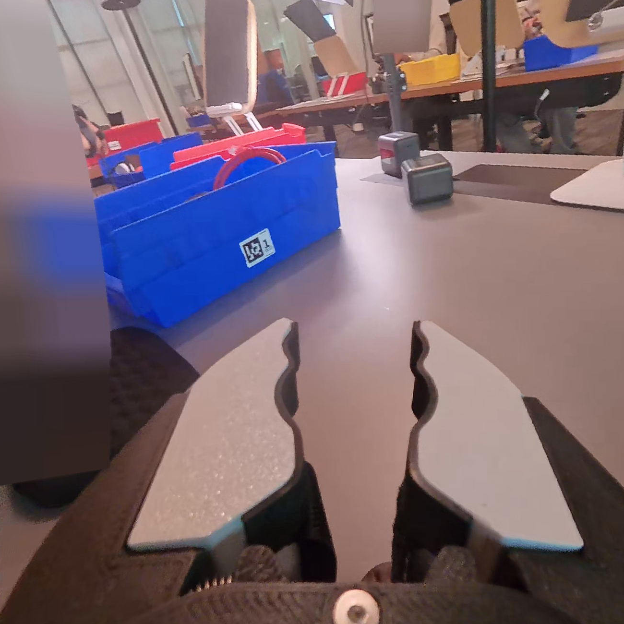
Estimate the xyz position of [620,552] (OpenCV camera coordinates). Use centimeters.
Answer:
(4.9, 3.8, 5.2)

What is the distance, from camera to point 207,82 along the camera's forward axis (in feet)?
4.146

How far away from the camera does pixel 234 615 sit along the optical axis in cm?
4.7

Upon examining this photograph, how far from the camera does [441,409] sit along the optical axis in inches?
3.31

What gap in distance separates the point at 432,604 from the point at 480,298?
11.80 inches

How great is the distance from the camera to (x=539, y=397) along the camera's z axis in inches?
8.23

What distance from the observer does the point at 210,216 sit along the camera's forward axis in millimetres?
397

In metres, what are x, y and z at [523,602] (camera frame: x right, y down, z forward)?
(0.028, 0.039, 0.045)

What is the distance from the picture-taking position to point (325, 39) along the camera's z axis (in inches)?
104.12

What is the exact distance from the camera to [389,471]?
19.7cm

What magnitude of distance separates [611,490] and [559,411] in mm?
162

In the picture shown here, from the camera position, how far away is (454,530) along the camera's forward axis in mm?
61

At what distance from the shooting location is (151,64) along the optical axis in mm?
5496

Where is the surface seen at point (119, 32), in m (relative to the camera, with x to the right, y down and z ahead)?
(-2.362, -3.461, 5.638)
